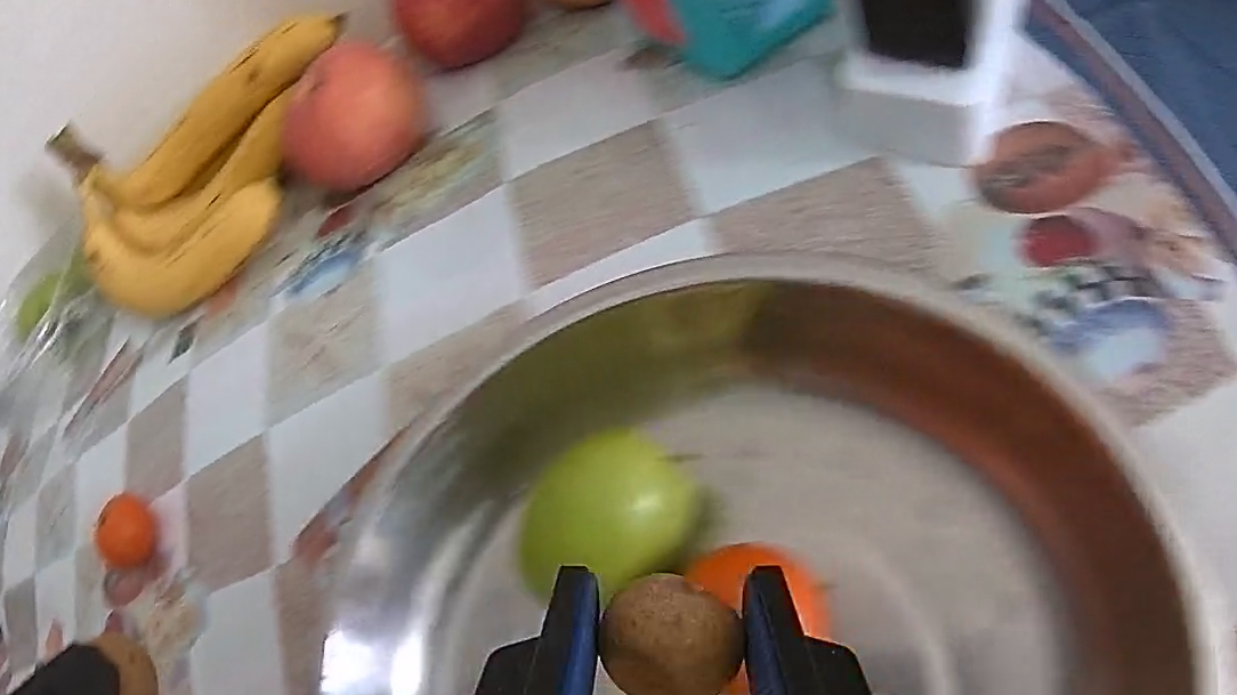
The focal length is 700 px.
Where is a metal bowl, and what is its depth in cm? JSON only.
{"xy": [865, 423], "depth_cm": 18.0}
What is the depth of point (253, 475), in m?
0.26
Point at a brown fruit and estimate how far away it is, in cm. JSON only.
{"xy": [668, 640], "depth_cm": 10.4}
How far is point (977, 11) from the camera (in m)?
0.17
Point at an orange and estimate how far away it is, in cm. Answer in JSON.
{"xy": [123, 527], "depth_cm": 24.8}
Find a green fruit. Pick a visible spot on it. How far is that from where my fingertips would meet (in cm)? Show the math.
Where the fingertips would meet: at (667, 601), depth ~ 12.9 cm
Green fruit: at (611, 507), depth ~ 16.1 cm
Ahead = object depth - fingertip depth = 16.1 - 12.9 = 3.2 cm
Right of the fingertips ~ -1.3 cm
Down from the fingertips ~ -1.4 cm
Straight-line distance = sqrt(ahead**2 + right**2 + down**2) = sqrt(3.2**2 + (-1.3)**2 + (-1.4)**2) = 3.7 cm
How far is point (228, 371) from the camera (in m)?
0.29
